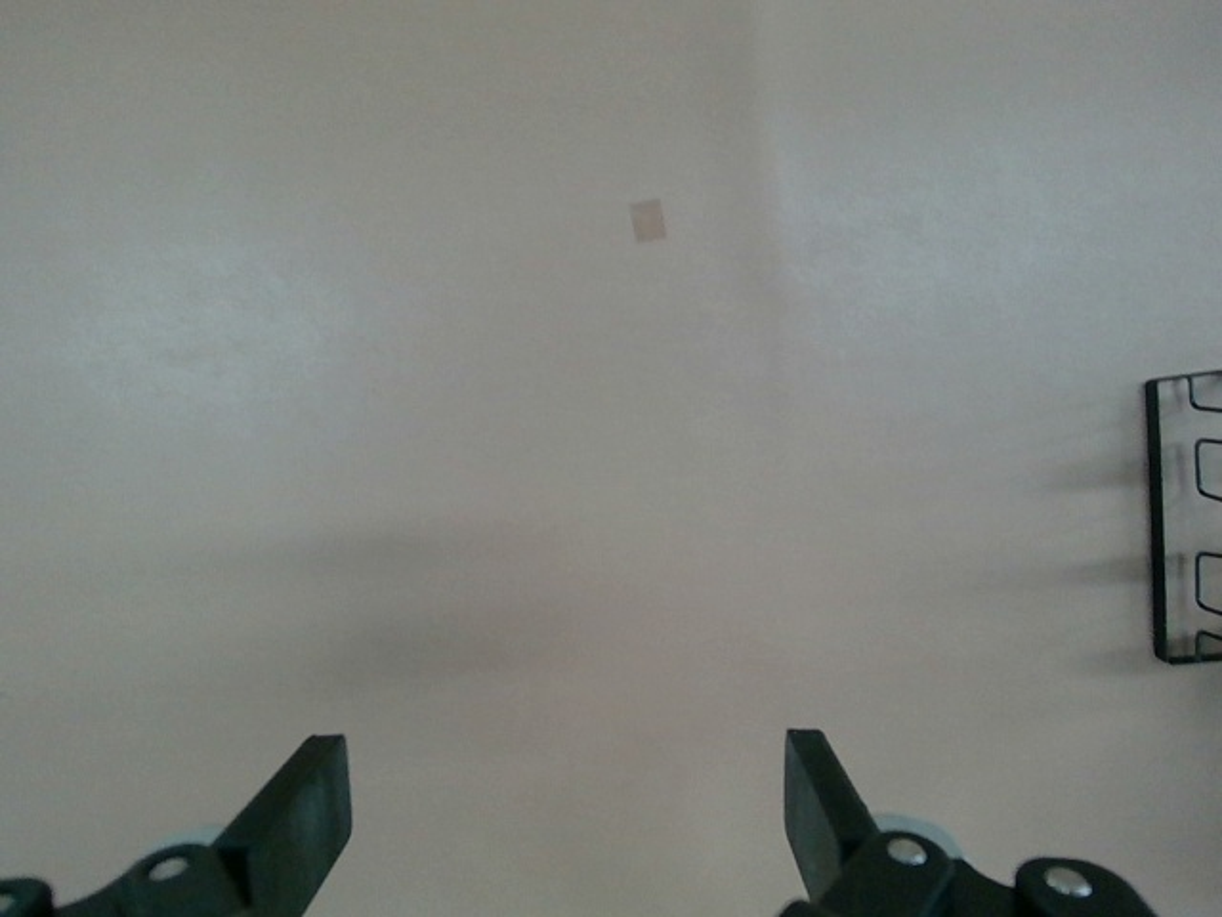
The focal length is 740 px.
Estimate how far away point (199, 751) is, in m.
0.634
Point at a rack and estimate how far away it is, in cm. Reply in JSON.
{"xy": [1180, 402], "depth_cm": 56.3}
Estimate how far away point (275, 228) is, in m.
0.579
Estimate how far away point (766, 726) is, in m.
0.609
